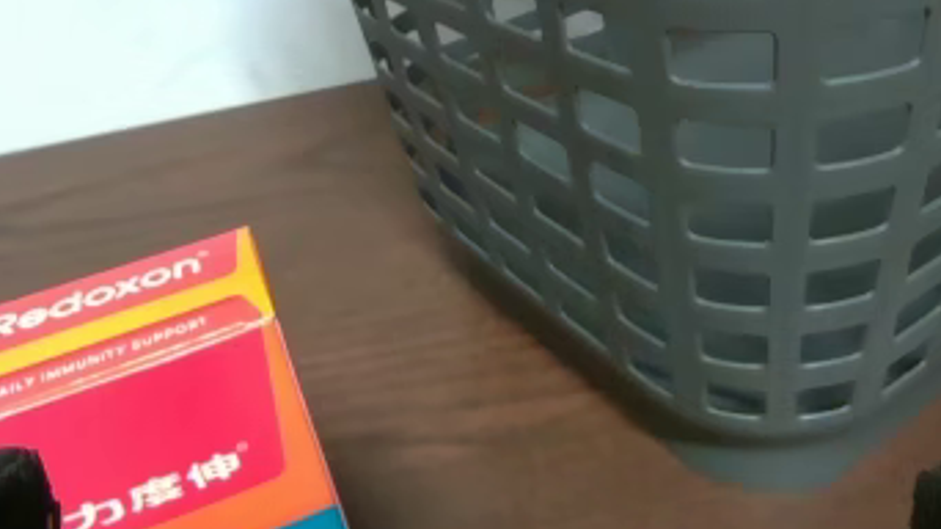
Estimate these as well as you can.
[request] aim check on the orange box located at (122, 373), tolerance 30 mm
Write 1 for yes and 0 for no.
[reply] 0
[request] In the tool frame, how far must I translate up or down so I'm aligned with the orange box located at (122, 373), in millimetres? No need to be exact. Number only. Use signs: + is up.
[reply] -33
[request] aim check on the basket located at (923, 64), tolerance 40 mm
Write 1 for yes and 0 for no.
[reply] 0
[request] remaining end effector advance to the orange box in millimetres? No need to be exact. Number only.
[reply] 64
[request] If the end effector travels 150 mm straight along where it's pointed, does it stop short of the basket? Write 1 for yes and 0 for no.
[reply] 0
